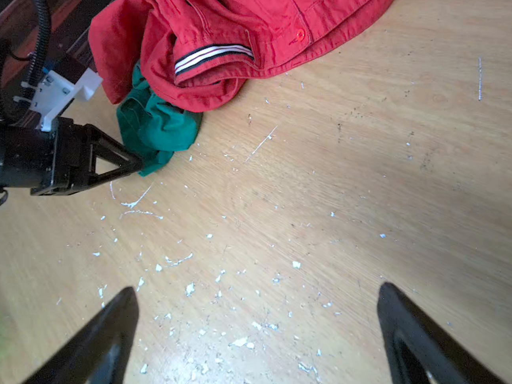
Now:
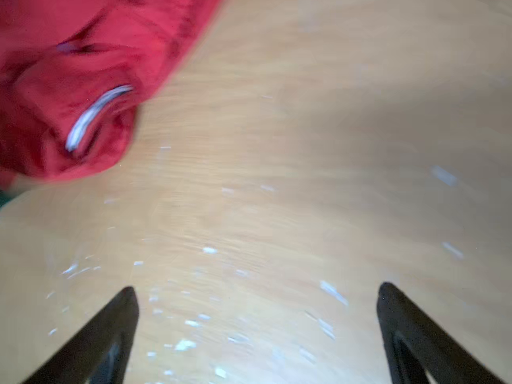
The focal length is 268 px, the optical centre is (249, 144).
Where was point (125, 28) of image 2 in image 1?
[271, 2]
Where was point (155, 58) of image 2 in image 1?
[285, 43]
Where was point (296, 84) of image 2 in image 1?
[444, 146]
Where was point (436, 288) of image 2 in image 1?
out of view
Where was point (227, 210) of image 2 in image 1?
[327, 232]
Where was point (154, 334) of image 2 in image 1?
[209, 311]
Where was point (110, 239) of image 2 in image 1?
[180, 195]
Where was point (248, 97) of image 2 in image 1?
[381, 133]
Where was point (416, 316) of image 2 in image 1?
on the gripper
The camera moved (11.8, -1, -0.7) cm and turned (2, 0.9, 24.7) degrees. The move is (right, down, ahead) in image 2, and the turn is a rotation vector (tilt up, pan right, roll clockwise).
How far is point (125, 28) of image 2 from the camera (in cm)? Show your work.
In image 1: (271, 2)
Lens distortion: small, but non-square pixels can throw off triangulation
Depth by eye ≈ 35.7 cm
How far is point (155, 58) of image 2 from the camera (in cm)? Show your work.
In image 1: (285, 43)
Lens distortion: small, but non-square pixels can throw off triangulation
Depth by eye ≈ 36.0 cm
